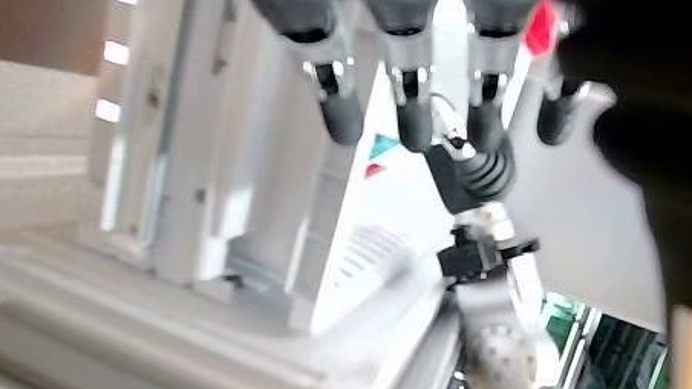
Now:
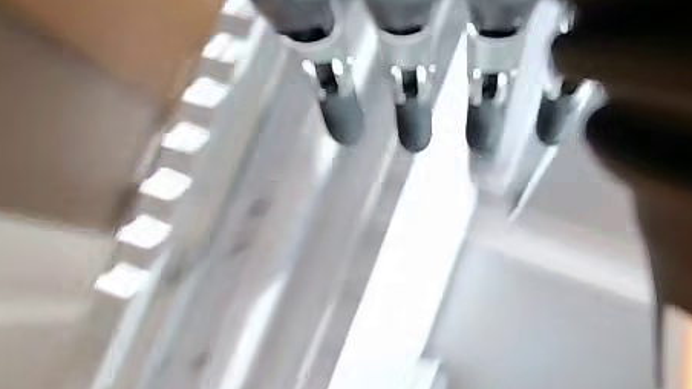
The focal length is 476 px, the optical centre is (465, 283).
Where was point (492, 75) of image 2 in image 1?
on the gripper
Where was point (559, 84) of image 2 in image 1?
on the gripper
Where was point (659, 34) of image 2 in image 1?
on the gripper
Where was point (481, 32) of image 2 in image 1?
on the gripper
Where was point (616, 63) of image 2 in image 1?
on the gripper
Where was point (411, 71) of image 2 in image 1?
on the gripper
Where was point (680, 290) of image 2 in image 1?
on the gripper
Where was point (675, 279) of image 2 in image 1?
on the gripper
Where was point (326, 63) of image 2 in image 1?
on the gripper
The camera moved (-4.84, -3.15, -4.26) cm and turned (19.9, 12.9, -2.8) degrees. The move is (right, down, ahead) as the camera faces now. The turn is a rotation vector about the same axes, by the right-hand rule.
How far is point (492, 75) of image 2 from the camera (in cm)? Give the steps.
Same point in image 1: it moves with the camera, so can't triangulate
Depth ≈ 15.9 cm
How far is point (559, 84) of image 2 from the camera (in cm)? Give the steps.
Same point in image 1: it moves with the camera, so can't triangulate
Depth ≈ 15.6 cm
